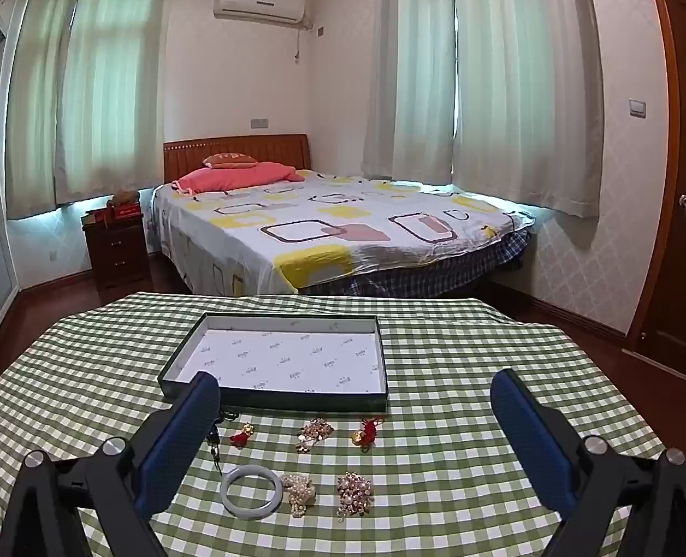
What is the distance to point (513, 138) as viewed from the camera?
4.839ft

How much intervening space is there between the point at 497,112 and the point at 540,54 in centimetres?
43.5

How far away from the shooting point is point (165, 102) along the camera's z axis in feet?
7.05

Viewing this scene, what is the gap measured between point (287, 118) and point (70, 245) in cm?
222.9

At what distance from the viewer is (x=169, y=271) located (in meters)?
2.28

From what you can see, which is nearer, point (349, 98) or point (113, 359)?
point (113, 359)

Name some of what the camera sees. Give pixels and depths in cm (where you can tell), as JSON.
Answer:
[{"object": "white bangle", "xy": [250, 492]}, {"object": "red-gold charm", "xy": [365, 434], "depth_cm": 37.6}, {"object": "red charm", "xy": [242, 437], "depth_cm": 36.5}, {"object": "gold brooch", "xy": [355, 490], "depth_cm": 29.9}]

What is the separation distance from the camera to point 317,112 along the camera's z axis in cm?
285.8

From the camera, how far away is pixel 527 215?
63.31 inches

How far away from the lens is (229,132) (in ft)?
8.52

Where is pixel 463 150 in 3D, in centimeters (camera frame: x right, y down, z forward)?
(69.5, -74.5, 175.9)

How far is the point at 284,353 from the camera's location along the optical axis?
55.2cm

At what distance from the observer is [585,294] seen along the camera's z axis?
56.73 inches

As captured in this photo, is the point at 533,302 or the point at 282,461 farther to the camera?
the point at 533,302

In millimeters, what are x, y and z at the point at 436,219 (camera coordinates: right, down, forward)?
(388, -245, 1341)

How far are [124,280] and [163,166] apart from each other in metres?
0.91

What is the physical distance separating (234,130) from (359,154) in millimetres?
1123

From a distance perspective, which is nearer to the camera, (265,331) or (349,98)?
(265,331)
